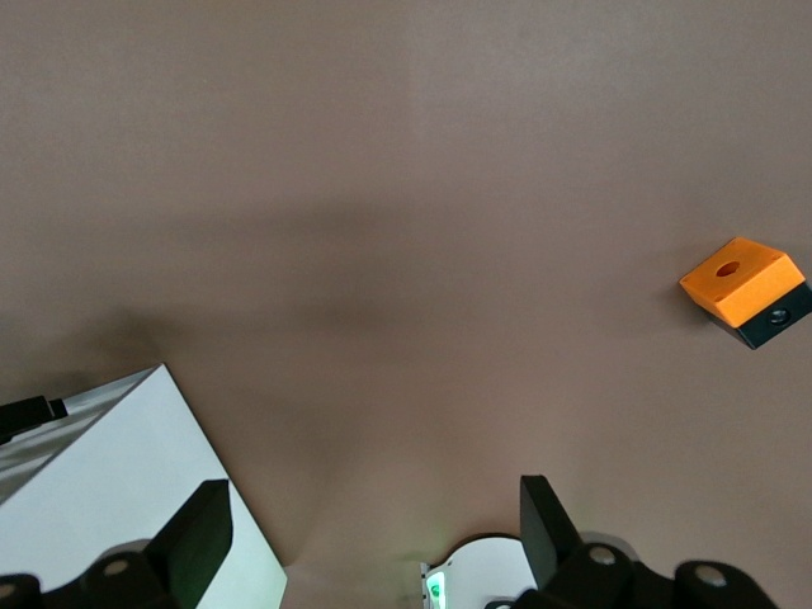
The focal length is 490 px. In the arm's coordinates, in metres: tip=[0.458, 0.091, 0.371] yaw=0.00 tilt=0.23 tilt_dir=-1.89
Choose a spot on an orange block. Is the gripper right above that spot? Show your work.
Orange block: pixel (749, 273)
Spot straight below the gripper: (421, 245)
Offset right in the image ≈ 0.304 m
Offset up in the image ≈ -0.012 m
Image right, in the arm's axes = (cos(yaw), sin(yaw)) = (cos(0.00), sin(0.00)) = (1.000, 0.000)
Image up, in the arm's axes = (-sin(yaw), cos(yaw)) = (0.000, 1.000)
Move = offset right * image right + offset up * image up = 0.304 * (1.000, 0.000) + (-0.012) * (0.000, 1.000) = (0.304, -0.012) m
New position = tip + move = (0.458, 0.091) + (0.304, -0.012) = (0.762, 0.079) m
Distance to move = sqrt(0.304^2 + (-0.012)^2) = 0.304 m
Lined up (within 0.02 m)? 0.304 >= 0.02, so no
